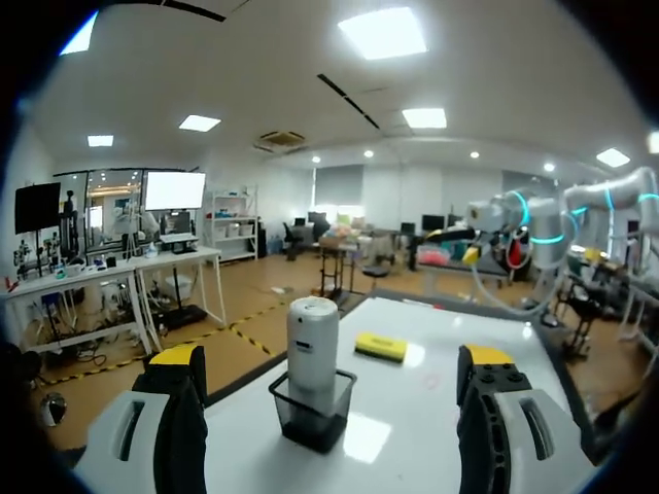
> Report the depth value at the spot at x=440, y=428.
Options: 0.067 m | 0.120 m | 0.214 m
0.214 m
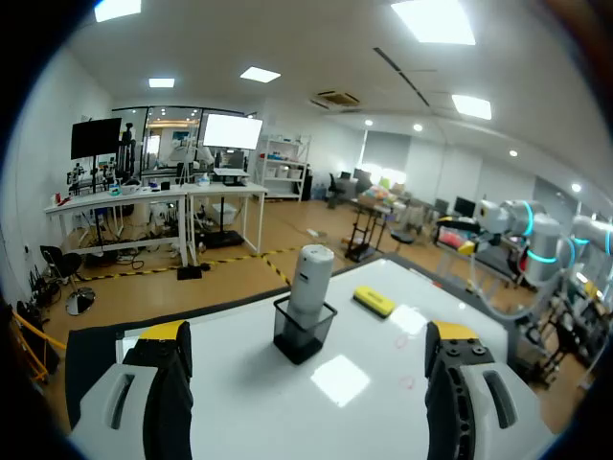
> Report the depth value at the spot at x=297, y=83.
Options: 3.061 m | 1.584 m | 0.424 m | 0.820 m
3.061 m
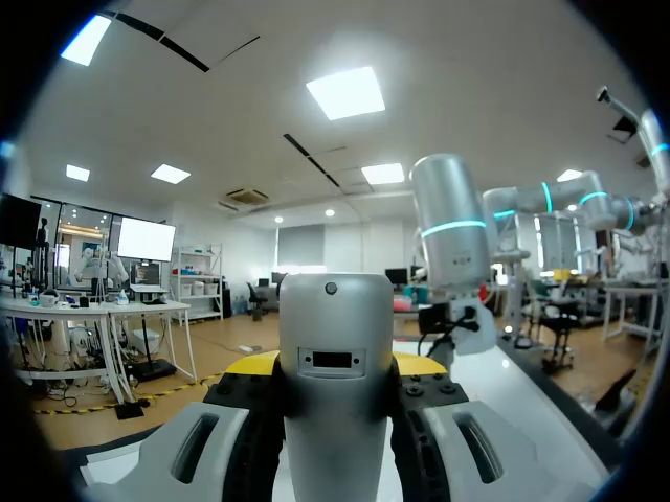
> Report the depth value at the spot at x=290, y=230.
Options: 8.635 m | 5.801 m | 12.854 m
5.801 m
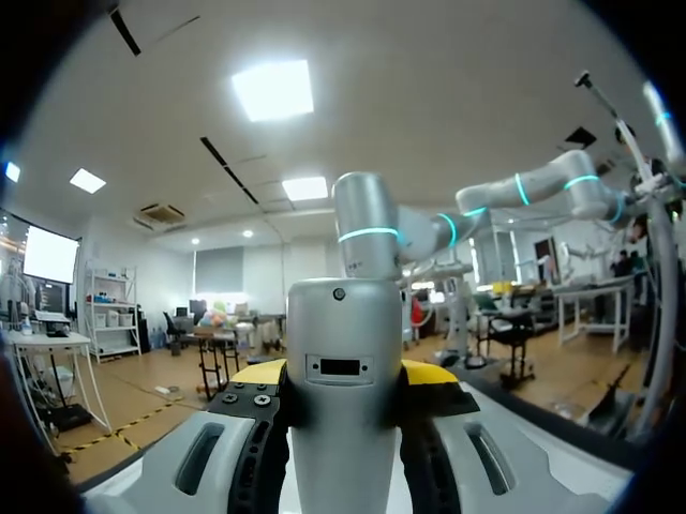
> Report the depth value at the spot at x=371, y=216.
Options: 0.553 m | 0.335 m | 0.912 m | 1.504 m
0.335 m
